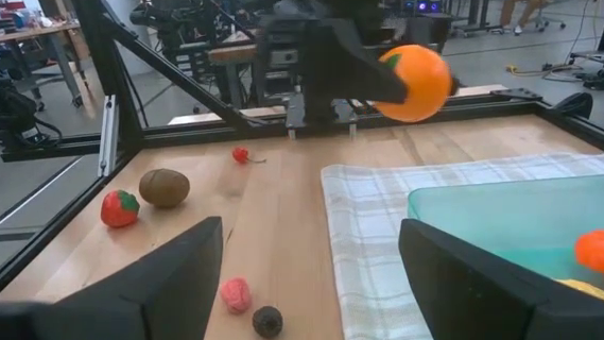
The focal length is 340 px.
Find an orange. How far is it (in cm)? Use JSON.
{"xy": [416, 63], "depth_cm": 24.3}
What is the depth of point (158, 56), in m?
0.584
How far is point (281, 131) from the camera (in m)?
0.626
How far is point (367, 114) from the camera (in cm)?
62.5
